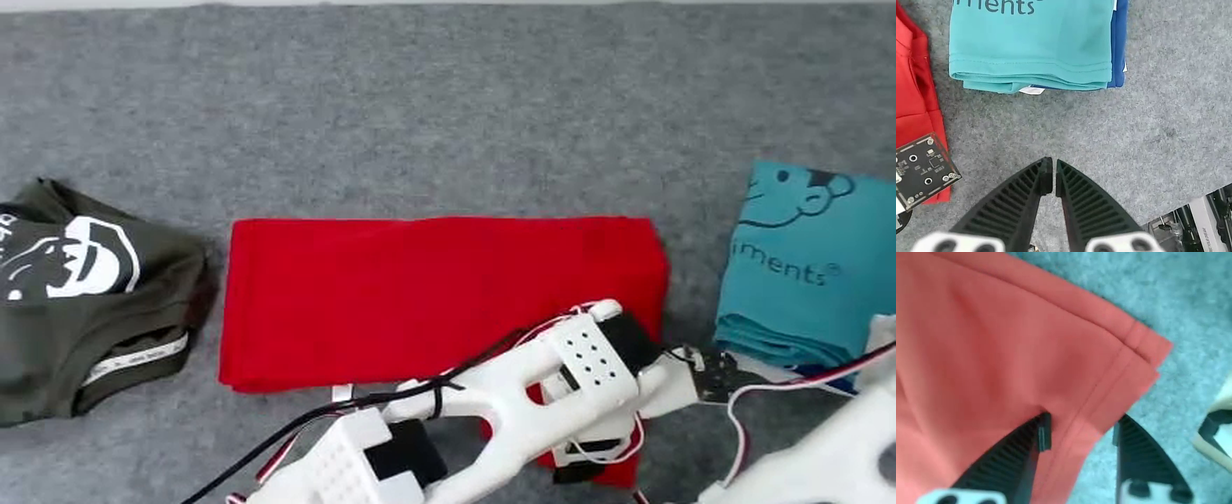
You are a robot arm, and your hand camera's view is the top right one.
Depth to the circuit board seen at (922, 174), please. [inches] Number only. 6.9
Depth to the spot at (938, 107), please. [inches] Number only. 9.9
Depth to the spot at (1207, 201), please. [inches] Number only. 41.5
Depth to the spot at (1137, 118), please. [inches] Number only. 11.6
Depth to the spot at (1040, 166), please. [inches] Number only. 5.0
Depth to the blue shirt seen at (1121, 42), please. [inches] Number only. 8.7
